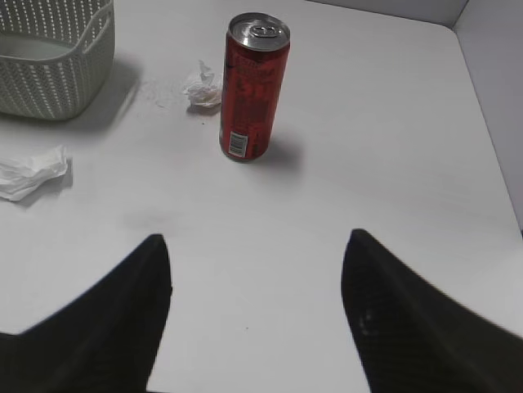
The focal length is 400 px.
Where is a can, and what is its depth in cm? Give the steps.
Position in the image: (258, 37)
Endpoints: (223, 85), (280, 89)
Span in pixels = √((280 − 223)² + (89 − 85)²) = 57 px
Physical span ≈ 5.2 cm
Depth = focal length × physical span / span in pixels = 400 × 5.2 / 57 = 36.5 cm
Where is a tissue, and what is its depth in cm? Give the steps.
Position in the image: (202, 86)
Endpoints: (193, 104), (214, 74)
Span in pixels = √((214 − 193)² + (104 − 74)²) = 37 px
Physical span ≈ 4.3 cm
Depth = focal length × physical span / span in pixels = 400 × 4.3 / 37 = 46.5 cm
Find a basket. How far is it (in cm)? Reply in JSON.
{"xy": [50, 77], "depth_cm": 37.3}
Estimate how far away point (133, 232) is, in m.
0.375
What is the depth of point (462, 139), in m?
0.510
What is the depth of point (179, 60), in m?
0.529
